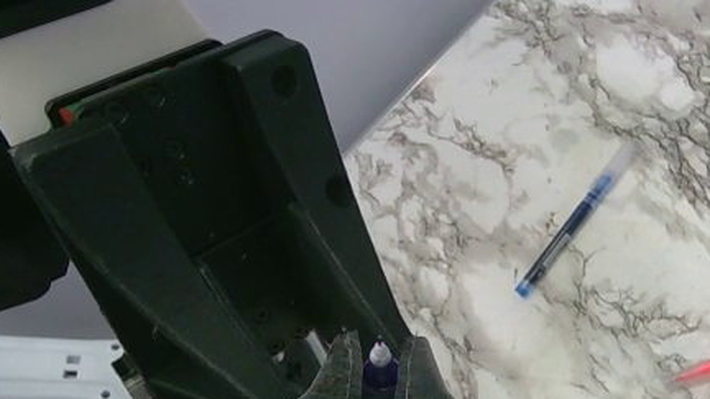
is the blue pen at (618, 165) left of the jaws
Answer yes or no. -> no
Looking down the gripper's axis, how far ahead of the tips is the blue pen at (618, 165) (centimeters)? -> Roughly 29.6 cm.
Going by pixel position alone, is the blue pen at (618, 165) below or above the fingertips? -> Above.
